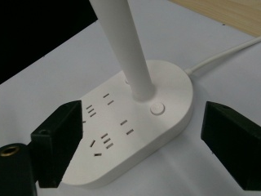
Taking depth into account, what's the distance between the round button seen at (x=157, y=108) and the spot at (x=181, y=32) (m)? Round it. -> approximately 0.16 meters
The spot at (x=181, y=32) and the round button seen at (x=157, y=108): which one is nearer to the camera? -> the round button seen at (x=157, y=108)
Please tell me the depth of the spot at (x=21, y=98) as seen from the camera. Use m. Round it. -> approximately 0.30 meters
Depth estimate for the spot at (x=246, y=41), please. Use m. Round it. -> approximately 0.23 meters
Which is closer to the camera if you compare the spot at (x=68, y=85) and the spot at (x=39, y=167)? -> the spot at (x=39, y=167)
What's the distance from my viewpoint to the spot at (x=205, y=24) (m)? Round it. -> approximately 0.27 meters
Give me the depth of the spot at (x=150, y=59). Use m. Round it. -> approximately 0.27 meters
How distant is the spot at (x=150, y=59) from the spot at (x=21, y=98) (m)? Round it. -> approximately 0.23 meters
